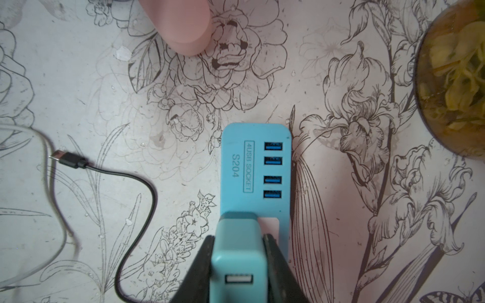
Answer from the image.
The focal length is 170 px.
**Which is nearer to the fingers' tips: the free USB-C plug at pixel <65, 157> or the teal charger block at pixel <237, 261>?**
the teal charger block

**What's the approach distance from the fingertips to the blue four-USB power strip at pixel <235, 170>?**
3.4cm

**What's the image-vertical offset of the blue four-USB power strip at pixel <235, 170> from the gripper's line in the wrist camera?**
up: 2.4cm

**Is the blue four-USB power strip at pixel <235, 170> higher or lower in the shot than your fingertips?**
higher

